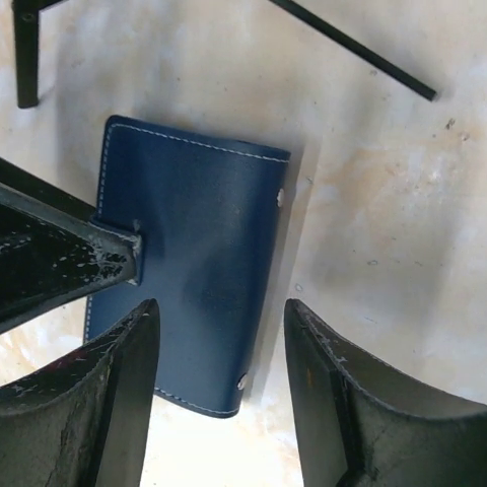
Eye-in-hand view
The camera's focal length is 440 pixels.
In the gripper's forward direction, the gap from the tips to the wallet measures 35mm.
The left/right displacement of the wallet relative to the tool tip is 11mm left.
